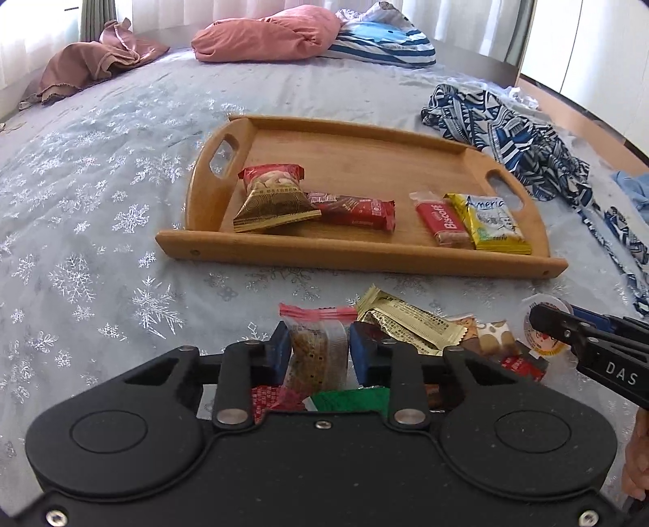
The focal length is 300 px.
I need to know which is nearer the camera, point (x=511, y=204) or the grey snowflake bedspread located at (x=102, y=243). grey snowflake bedspread located at (x=102, y=243)
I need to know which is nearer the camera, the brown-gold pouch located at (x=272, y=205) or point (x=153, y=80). brown-gold pouch located at (x=272, y=205)
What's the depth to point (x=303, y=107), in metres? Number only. 0.496
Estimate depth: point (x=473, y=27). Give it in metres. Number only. 1.140
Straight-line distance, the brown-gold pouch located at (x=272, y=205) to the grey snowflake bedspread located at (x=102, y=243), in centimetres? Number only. 15.8
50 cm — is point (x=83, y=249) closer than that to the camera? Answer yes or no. yes
